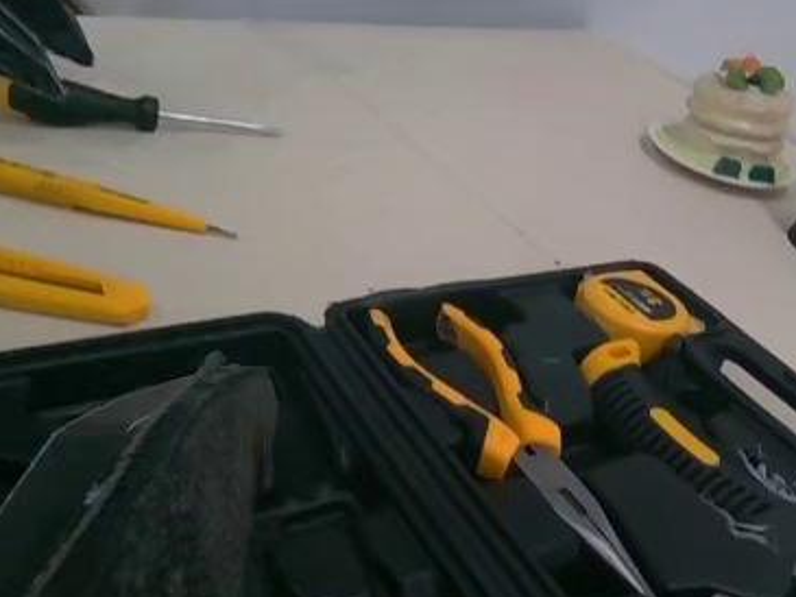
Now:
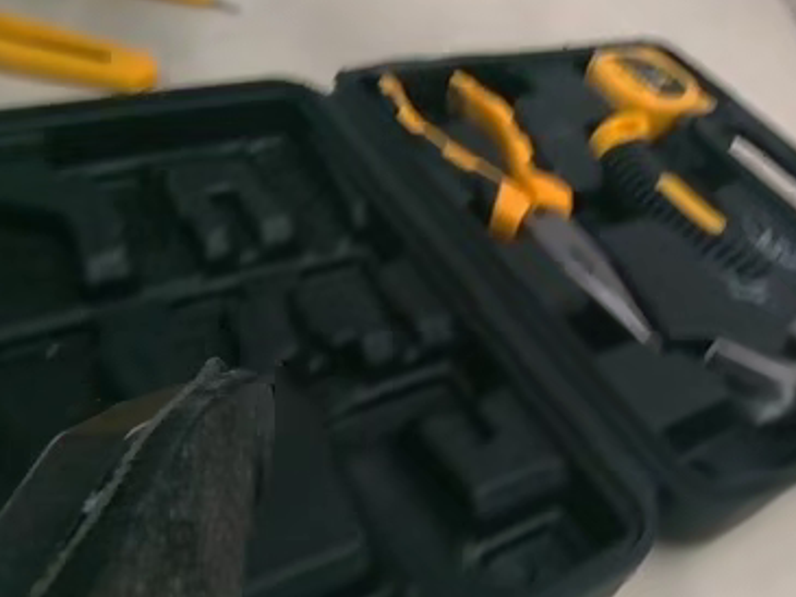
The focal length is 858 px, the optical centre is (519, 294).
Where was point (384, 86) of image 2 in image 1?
[375, 317]
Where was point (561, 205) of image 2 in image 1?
[552, 441]
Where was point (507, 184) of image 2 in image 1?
[496, 419]
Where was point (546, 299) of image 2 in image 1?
[536, 547]
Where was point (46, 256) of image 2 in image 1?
hidden
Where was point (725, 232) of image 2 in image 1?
[721, 464]
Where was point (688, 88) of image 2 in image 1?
[677, 308]
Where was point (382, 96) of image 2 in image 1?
[373, 328]
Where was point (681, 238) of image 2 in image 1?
[676, 473]
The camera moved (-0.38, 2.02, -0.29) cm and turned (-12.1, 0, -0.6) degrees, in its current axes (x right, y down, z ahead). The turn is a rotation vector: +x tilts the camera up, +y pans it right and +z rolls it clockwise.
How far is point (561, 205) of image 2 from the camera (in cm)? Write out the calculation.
Match in image 1: (552, 441)
Lens distortion: small
Without the rotation = (552, 441) rotated by (12.1, 0, 0.6) degrees = (551, 259)
Shift in y = 259 - 205 = 54 px
Pixels from centre = 259 - 294 = -35 px
Depth = (focal length * move down - pixels from centre * move ahead) / shift = (858 * 2.02 - (-35) * (-0.29)) / 54 = (1733.16 - 10.15) / 54 = 1723.01 / 54 = 31.9 cm
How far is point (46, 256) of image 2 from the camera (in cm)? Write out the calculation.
Match in image 1: hidden, so can't triangulate
Depth by eye: about 25.6 cm
